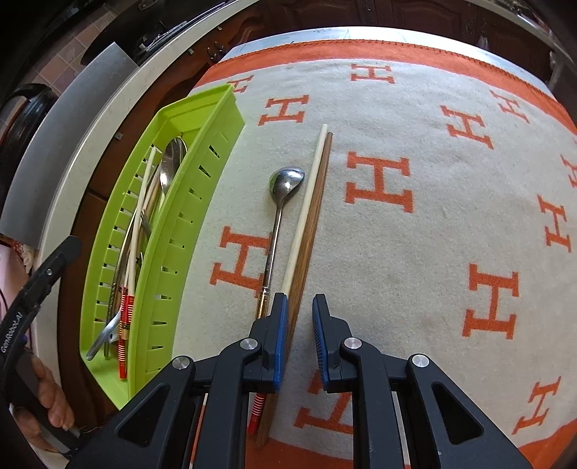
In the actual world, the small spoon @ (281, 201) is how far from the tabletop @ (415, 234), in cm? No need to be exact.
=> 9 centimeters
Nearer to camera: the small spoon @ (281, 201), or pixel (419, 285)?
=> pixel (419, 285)
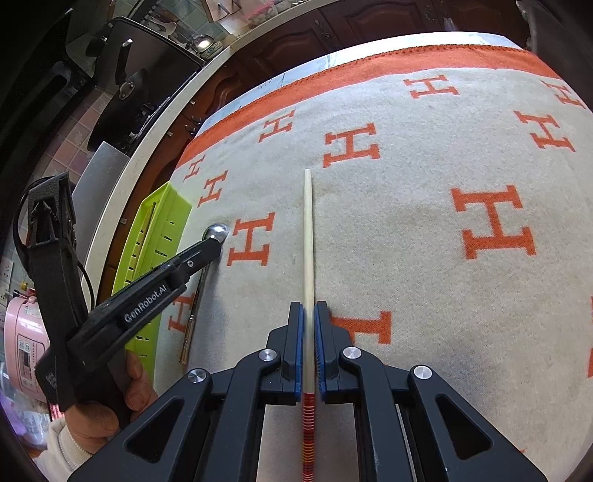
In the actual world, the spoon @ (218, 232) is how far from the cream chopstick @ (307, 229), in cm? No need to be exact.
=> 10 centimeters
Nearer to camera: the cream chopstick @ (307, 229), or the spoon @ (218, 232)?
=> the cream chopstick
